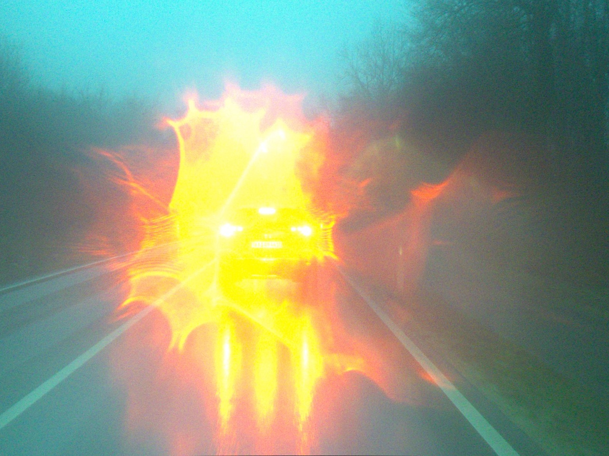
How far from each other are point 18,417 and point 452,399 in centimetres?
356

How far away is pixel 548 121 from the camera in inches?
1723

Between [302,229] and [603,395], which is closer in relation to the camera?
[603,395]

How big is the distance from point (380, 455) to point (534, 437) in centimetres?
144

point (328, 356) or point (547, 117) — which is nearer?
point (328, 356)

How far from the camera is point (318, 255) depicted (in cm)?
2129

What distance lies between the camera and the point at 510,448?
27.0ft

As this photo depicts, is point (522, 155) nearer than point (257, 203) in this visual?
No

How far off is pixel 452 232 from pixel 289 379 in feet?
15.6

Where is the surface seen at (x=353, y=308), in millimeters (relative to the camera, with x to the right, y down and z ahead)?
(791, 1300, 21184)

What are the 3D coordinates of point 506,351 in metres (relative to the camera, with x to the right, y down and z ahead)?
(2.24, 1.37, 14.48)

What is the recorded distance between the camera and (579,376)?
12.0 metres

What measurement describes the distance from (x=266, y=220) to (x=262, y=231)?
0.66 feet

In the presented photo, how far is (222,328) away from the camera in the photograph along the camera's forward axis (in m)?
21.2

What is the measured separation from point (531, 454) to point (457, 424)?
1.48 m

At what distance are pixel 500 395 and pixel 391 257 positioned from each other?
13.5m

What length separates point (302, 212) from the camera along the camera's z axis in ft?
69.9

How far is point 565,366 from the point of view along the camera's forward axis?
13.2 m

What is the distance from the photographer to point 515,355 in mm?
14128

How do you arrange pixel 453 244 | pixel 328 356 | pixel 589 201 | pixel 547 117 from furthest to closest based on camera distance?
pixel 547 117, pixel 589 201, pixel 453 244, pixel 328 356

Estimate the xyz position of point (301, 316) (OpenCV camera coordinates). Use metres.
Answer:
(-0.05, 1.45, 21.33)

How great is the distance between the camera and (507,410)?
9950 millimetres

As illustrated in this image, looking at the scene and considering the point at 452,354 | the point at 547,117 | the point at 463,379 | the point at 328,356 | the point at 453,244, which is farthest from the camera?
the point at 547,117
